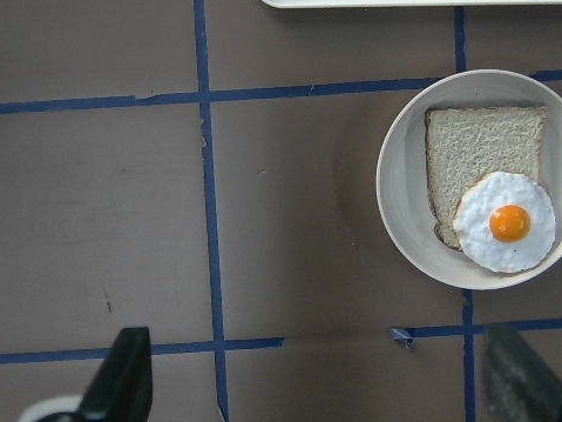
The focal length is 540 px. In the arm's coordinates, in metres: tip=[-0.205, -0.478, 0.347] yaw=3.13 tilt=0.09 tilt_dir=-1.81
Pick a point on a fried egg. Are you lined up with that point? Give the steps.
Fried egg: at (505, 220)
Going straight down, the gripper lands at: (278, 197)
Error right in the picture ~ 0.201 m
Error up in the picture ~ -0.021 m
Picture right, in the arm's axes = (cos(yaw), sin(yaw)) = (cos(3.13), sin(3.13)) = (-1.000, 0.012)
Picture up, in the arm's axes = (-sin(yaw), cos(yaw)) = (-0.012, -1.000)
Move = error right * picture right + error up * picture up = 0.201 * (-1.000, 0.012) + (-0.021) * (-0.012, -1.000) = (-0.201, 0.023) m
Target = tip + move = (-0.205, -0.478) + (-0.201, 0.023) = (-0.406, -0.455) m
Distance to move = sqrt((-0.201)**2 + 0.023**2) = 0.202 m
Lined up (within 0.02 m)? 0.202 >= 0.02, so no
